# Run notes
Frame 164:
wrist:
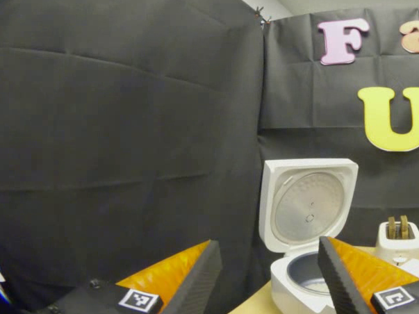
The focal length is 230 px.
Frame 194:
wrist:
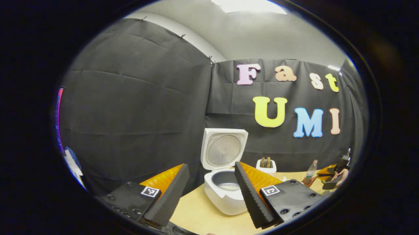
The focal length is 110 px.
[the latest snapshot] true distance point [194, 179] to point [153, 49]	1.560 m
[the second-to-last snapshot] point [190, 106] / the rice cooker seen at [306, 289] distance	0.803 m
